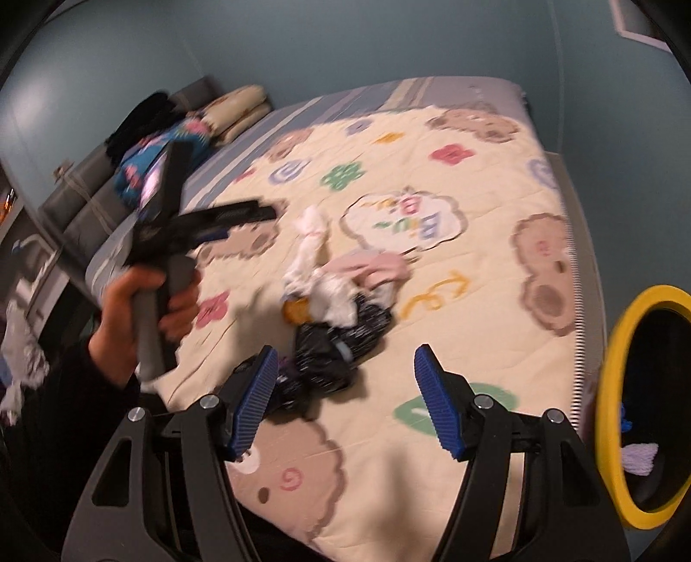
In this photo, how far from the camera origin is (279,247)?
0.447 m

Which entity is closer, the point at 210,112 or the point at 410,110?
the point at 410,110

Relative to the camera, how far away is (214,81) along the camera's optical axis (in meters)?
1.687

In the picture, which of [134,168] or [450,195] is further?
[134,168]

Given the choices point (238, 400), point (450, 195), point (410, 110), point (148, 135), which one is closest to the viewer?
point (238, 400)

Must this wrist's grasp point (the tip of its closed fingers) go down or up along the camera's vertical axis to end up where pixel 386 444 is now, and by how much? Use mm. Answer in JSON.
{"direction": "down", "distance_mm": 104}

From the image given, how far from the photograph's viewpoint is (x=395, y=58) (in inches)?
46.17

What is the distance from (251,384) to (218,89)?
2.686 meters

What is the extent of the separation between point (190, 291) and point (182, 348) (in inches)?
7.78

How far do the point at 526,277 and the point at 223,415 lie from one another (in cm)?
29.8

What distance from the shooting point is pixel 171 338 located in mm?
198

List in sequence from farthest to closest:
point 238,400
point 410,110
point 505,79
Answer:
point 505,79
point 410,110
point 238,400

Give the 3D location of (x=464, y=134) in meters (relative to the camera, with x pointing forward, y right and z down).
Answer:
(0.467, 0.251, -0.311)

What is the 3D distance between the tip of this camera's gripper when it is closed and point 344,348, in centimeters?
12.6

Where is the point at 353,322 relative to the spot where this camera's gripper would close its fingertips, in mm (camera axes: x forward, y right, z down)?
(135, 6, 6)

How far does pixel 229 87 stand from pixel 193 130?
955 millimetres

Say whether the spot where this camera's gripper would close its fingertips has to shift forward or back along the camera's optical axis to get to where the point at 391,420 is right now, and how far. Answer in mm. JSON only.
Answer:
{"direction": "forward", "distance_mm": 82}

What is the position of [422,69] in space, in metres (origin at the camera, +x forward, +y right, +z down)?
(1.173, 0.453, -1.260)

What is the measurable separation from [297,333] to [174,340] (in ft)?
0.415

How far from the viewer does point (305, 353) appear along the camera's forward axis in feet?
0.792

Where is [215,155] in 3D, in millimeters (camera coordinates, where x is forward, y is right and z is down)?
(1363, -804, -764)

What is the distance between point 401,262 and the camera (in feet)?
1.008

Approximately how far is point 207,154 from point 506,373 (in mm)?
1802

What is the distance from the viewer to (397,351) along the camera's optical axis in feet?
0.837

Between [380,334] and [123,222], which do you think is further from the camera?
[123,222]

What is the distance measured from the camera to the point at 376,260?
0.313m

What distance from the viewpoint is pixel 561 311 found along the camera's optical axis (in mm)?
208
